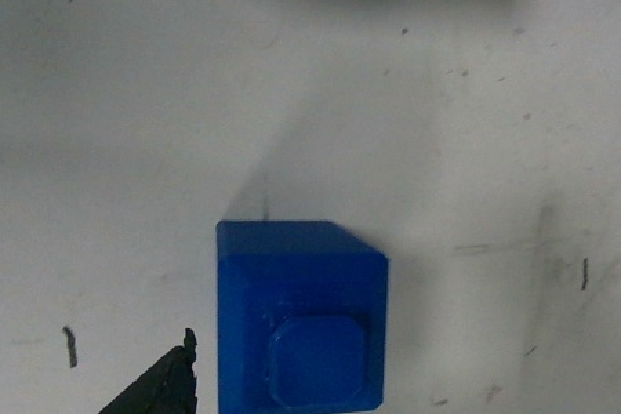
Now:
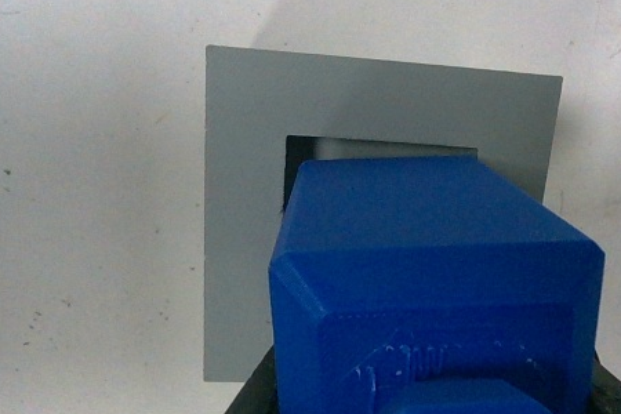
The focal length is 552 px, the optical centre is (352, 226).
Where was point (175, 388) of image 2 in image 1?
[88, 98]
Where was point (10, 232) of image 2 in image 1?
out of view
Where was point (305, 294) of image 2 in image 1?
moved
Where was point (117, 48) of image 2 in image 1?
out of view
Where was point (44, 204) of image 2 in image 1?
out of view
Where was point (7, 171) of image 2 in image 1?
out of view
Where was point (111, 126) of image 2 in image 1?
out of view
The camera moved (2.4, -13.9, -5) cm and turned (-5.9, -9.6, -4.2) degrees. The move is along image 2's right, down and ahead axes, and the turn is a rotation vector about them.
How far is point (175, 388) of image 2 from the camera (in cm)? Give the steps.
Same point in image 1: (88, 98)
Lens distortion: small
Corrected for the turn = (88, 98) rotated by (5.9, 9.6, 4.2) degrees = (200, 31)
Shift in y = 31 − 388 = -357 px
Pixels from centre = 31 − 226 = -195 px
Depth = (focal length × move down − pixels from centre × move ahead) ÷ shift = (552 × (-13.9) − (-195) × (-5)) ÷ (-357) = (-7672.8 − 975) ÷ (-357) = -8647.8 ÷ (-357) = 24.2 cm
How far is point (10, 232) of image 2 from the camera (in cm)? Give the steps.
Same point in image 1: out of view, so can't triangulate
Estimated depth ≈ 21.7 cm
